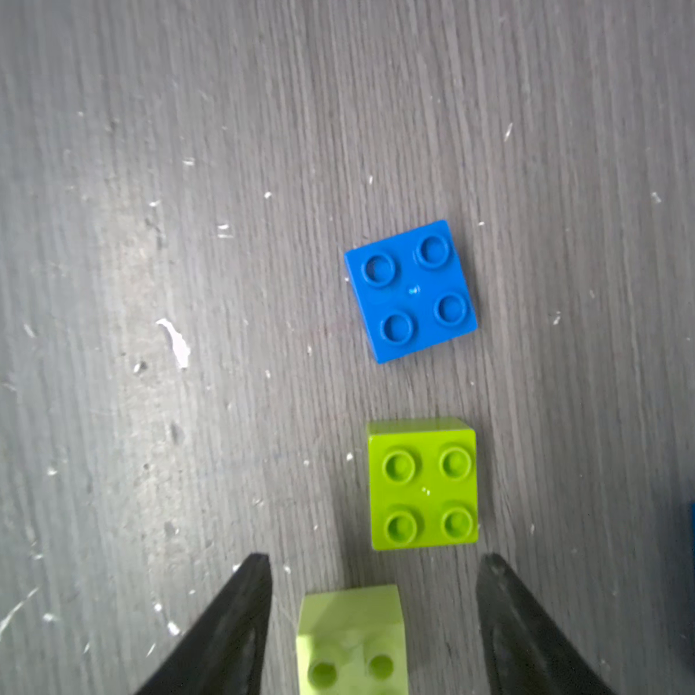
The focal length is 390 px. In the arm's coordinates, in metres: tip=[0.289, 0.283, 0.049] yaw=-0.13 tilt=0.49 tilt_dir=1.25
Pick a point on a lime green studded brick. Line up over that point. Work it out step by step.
Lime green studded brick: at (422, 483)
Spot straight below the gripper: (383, 544)
Offset right in the picture ~ 0.011 m
Offset up in the picture ~ 0.016 m
Picture right, in the arm's axes = (cos(yaw), sin(yaw)) = (cos(-0.13), sin(-0.13)) = (0.992, -0.130)
Picture up, in the arm's axes = (-sin(yaw), cos(yaw)) = (0.130, 0.992)
Move = offset right * picture right + offset up * picture up = 0.011 * (0.992, -0.130) + 0.016 * (0.130, 0.992) = (0.013, 0.014) m
New position = tip + move = (0.289, 0.283) + (0.013, 0.014) = (0.302, 0.297) m
Distance to move = sqrt(0.013**2 + 0.014**2) = 0.019 m
Lined up before moving (within 0.02 m)? 0.019 < 0.02, so yes
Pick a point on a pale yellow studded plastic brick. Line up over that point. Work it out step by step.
Pale yellow studded plastic brick: at (351, 639)
Spot straight below the gripper: (383, 544)
Offset right in the picture ~ -0.009 m
Offset up in the picture ~ -0.025 m
Picture right, in the arm's axes = (cos(yaw), sin(yaw)) = (cos(-0.13), sin(-0.13)) = (0.992, -0.130)
Picture up, in the arm's axes = (-sin(yaw), cos(yaw)) = (0.130, 0.992)
Move = offset right * picture right + offset up * picture up = -0.009 * (0.992, -0.130) + (-0.025) * (0.130, 0.992) = (-0.012, -0.024) m
New position = tip + move = (0.289, 0.283) + (-0.012, -0.024) = (0.277, 0.259) m
Distance to move = sqrt((-0.012)**2 + (-0.024)**2) = 0.027 m
Lined up before moving (within 0.02 m)? 0.027 >= 0.02, so no
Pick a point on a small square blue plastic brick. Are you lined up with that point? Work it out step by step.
Small square blue plastic brick: at (410, 293)
Spot straight below the gripper: (383, 544)
Offset right in the picture ~ 0.007 m
Offset up in the picture ~ 0.067 m
Picture right, in the arm's axes = (cos(yaw), sin(yaw)) = (cos(-0.13), sin(-0.13)) = (0.992, -0.130)
Picture up, in the arm's axes = (-sin(yaw), cos(yaw)) = (0.130, 0.992)
Move = offset right * picture right + offset up * picture up = 0.007 * (0.992, -0.130) + 0.067 * (0.130, 0.992) = (0.016, 0.066) m
New position = tip + move = (0.289, 0.283) + (0.016, 0.066) = (0.305, 0.349) m
Distance to move = sqrt(0.016**2 + 0.066**2) = 0.068 m
Lined up (within 0.02 m)? 0.068 >= 0.02, so no
